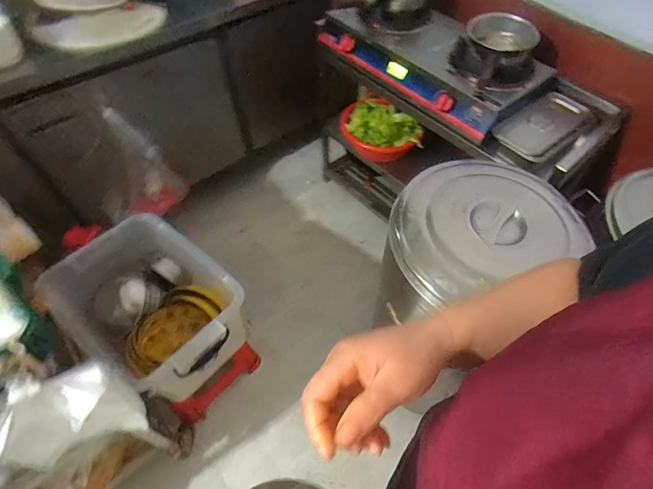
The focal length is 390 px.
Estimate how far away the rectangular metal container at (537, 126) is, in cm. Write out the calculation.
Opposite edges: (511, 150), (576, 101)
Physical span ~ 23.4 cm
Span in the image = sqrt((576 - 511)**2 + (150 - 101)**2) = 81 px
Distance = focal length * physical span / span in the image = 390 * 23.4 / 81 = 112.7 cm
